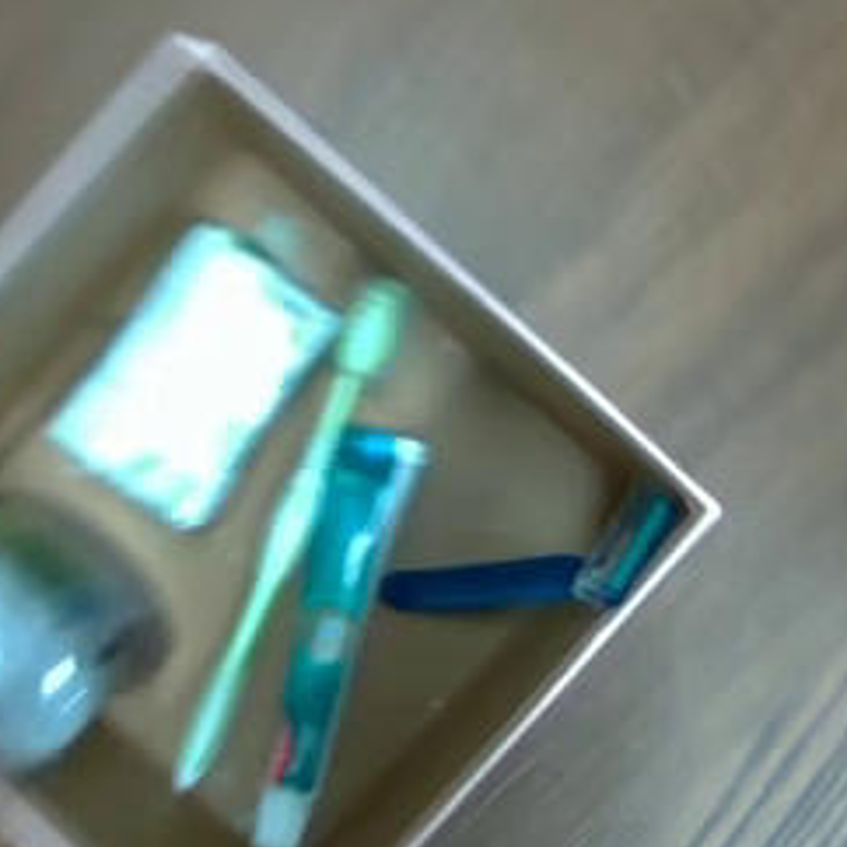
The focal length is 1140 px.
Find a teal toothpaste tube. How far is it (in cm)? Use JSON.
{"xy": [376, 460], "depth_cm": 38.3}
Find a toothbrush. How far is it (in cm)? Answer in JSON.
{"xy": [376, 313], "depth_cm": 38.6}
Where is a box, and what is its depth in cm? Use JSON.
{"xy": [197, 148], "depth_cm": 35.3}
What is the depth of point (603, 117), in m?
0.396
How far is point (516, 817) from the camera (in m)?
0.404
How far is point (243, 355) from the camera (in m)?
0.373
